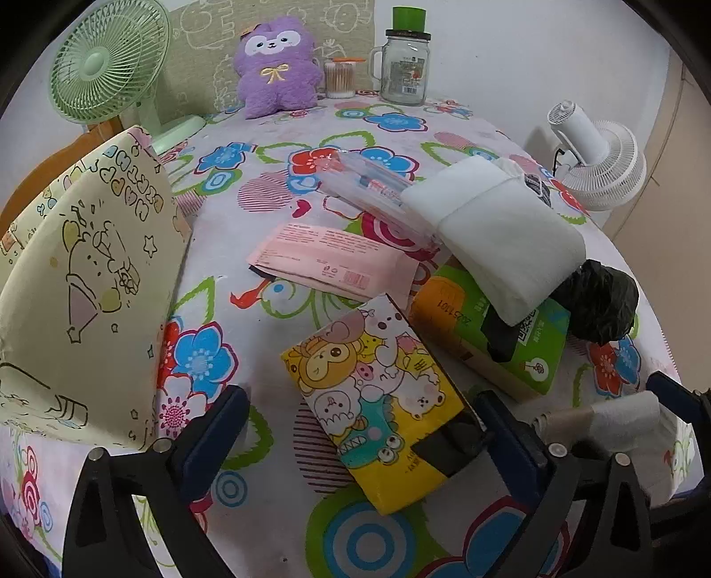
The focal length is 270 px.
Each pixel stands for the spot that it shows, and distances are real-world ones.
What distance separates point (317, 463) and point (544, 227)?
0.483 ft

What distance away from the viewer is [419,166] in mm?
221

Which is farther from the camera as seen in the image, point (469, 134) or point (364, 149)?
point (469, 134)

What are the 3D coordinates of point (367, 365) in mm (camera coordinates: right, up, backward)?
(3, -19, -96)

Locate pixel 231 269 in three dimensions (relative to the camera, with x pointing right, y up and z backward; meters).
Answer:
(-0.077, 0.025, -0.152)

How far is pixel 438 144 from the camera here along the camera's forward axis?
0.838 feet

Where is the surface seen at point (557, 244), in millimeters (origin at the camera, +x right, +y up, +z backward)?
(95, 32, -102)

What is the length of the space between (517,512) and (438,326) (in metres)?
0.096

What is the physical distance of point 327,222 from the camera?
6.84 inches

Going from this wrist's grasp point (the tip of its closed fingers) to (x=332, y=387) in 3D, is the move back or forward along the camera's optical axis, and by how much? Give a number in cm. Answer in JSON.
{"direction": "back", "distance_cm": 3.7}

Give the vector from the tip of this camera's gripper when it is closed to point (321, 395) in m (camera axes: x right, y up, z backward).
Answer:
(-0.013, 0.005, 0.037)

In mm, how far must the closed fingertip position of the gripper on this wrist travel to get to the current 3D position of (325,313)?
37

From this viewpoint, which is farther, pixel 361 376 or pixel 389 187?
pixel 389 187

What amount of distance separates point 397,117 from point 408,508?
414 mm

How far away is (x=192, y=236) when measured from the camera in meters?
0.171

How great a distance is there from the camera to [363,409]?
0.293 feet

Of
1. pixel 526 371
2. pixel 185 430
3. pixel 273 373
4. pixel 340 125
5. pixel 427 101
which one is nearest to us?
pixel 185 430

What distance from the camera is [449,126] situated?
0.300 metres

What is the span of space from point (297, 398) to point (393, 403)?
4.5 centimetres

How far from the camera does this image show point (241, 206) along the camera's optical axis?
7.38 inches

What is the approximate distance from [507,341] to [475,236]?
47 mm

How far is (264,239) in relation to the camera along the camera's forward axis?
0.166m

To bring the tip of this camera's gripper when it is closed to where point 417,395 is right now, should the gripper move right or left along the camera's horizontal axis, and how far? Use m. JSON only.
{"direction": "right", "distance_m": 0.020}

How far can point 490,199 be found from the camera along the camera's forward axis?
11.5 cm

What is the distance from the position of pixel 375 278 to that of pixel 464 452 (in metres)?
0.094

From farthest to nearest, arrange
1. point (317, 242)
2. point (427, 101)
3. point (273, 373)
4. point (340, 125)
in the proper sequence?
point (427, 101)
point (340, 125)
point (317, 242)
point (273, 373)
